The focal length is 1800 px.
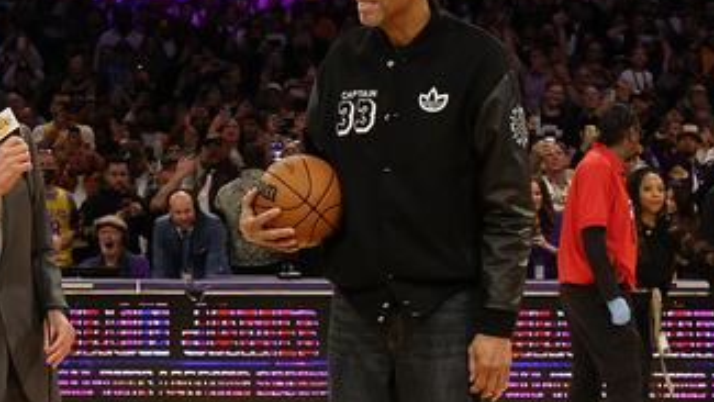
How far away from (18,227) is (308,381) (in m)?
6.62

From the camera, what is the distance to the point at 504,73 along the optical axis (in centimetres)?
491

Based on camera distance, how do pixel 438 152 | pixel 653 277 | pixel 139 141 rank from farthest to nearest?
1. pixel 139 141
2. pixel 653 277
3. pixel 438 152

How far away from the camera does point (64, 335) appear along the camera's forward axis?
18.2ft

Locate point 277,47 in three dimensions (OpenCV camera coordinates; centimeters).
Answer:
(-77, -151, 1789)

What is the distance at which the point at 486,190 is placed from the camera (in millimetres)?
4886

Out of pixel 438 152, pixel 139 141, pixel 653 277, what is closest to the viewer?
pixel 438 152

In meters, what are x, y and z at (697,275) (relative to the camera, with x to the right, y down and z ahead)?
(2.37, 0.52, 12.46)

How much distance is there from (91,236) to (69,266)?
1.97 ft

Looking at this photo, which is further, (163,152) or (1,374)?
(163,152)

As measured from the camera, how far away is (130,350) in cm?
1211

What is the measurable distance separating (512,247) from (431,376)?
415 mm

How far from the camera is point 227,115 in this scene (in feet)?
50.4

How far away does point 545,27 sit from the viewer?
57.1 feet

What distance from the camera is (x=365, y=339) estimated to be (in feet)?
16.4

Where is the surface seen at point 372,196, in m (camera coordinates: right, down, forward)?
(0.04, -0.01, 4.95)

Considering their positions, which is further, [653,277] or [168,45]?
[168,45]

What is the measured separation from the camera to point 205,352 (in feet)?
39.6

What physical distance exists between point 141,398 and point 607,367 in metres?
4.08

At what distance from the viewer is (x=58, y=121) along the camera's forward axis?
49.6ft

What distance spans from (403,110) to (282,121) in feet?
32.3

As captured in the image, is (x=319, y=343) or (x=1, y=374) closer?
(x=1, y=374)

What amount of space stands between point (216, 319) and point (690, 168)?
417 cm
